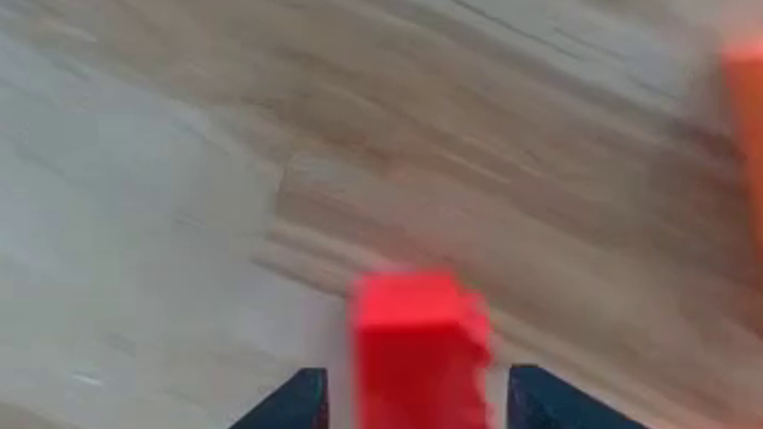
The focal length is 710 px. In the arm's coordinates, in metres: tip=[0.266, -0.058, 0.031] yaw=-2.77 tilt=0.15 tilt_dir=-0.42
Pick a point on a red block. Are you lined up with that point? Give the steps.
Red block: pixel (420, 318)
Spot straight below the gripper: (429, 376)
Error right in the image ≈ -0.002 m
Error up in the image ≈ 0.009 m
Image right, in the arm's axes = (cos(yaw), sin(yaw)) = (cos(-2.77), sin(-2.77)) = (-0.932, -0.363)
Image up, in the arm's axes = (-sin(yaw), cos(yaw)) = (0.363, -0.932)
Move = error right × image right + error up × image up = -0.002 × (-0.932, -0.363) + 0.009 × (0.363, -0.932) = (0.005, -0.008) m
New position = tip + move = (0.266, -0.058) + (0.005, -0.008) = (0.271, -0.066) m
Length of the move = √(0.005² + (-0.008)²) = 0.009 m
Lined up (within 0.02 m)? 0.009 < 0.02, so yes
